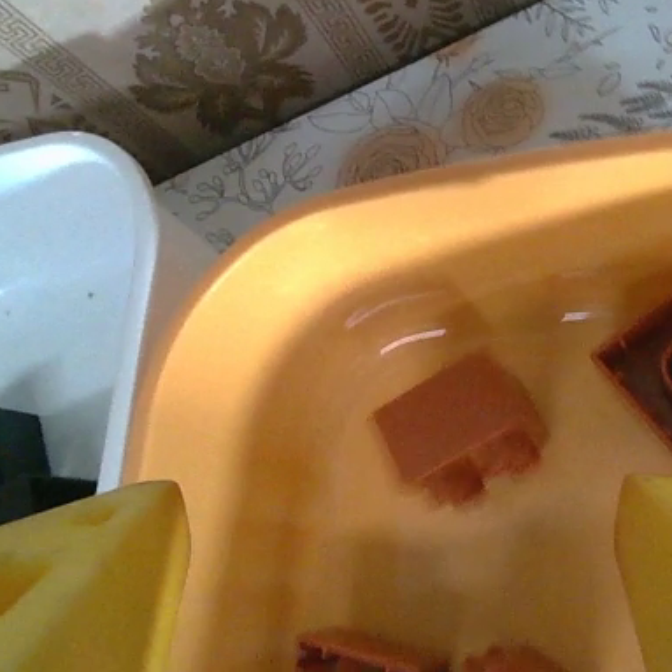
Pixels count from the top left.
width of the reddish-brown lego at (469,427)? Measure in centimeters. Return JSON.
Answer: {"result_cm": 3.4}
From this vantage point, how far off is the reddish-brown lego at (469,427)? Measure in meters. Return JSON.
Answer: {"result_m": 0.155}
